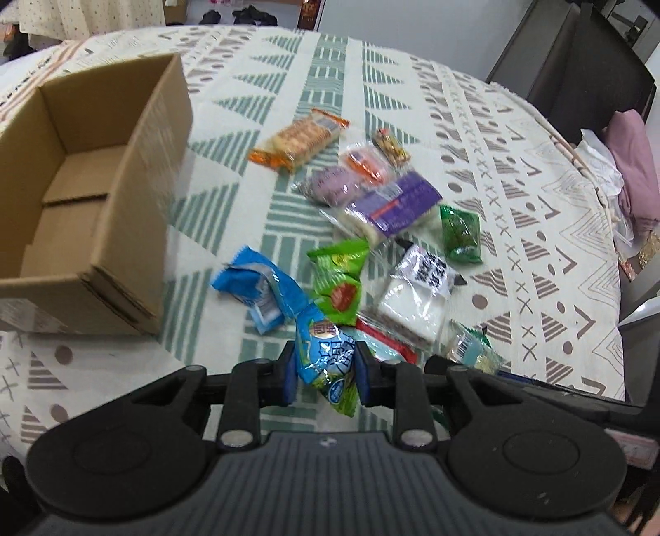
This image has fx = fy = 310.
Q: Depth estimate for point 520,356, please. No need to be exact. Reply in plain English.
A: The camera is 23 centimetres from point 520,356.
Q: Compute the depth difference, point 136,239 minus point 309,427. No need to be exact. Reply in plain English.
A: Just about -4 centimetres.
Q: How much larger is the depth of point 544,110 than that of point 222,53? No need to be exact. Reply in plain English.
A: Point 544,110 is 11 centimetres farther back.
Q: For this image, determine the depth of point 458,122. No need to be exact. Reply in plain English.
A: 39 centimetres from the camera.
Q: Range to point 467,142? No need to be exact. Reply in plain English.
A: Maybe 37 centimetres.
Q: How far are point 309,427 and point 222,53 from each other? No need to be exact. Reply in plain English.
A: Looks like 52 centimetres.
